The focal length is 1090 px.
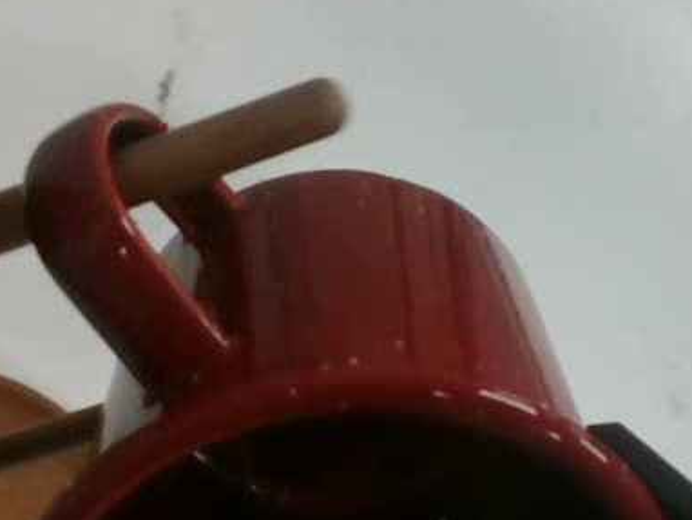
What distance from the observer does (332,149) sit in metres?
0.519

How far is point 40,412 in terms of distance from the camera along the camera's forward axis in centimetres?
41.2

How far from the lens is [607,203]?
552mm

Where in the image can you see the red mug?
[375, 287]

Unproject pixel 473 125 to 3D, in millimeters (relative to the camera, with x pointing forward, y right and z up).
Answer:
(550, 64, 68)

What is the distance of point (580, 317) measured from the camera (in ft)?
1.693

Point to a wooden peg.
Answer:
[240, 133]

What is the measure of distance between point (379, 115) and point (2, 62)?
0.171 meters

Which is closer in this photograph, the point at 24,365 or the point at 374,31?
the point at 24,365

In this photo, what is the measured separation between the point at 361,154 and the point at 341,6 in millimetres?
88

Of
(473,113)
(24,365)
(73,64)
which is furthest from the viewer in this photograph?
(473,113)

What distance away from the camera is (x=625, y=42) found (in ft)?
1.990

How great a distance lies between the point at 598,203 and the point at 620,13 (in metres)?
0.132

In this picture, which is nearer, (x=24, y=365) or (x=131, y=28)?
(x=24, y=365)

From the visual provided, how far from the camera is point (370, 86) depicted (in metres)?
0.543

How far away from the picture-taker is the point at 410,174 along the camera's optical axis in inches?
20.74

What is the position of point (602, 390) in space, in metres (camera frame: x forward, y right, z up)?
(0.501, 0.119, -0.061)

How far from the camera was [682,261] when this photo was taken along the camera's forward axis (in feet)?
1.800

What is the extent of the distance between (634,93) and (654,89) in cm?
1.4
